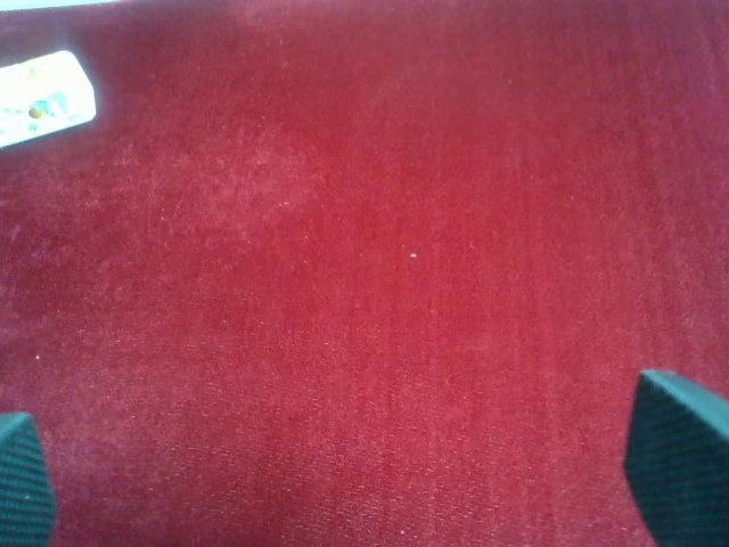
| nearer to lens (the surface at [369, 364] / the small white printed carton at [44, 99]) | The surface at [369, 364]. |
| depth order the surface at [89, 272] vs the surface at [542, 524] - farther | The surface at [89, 272]. |
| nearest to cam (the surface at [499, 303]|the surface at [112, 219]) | The surface at [499, 303]. |
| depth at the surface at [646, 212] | 44cm. |
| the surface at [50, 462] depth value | 39cm. |
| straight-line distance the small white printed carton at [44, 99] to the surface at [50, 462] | 29cm. |
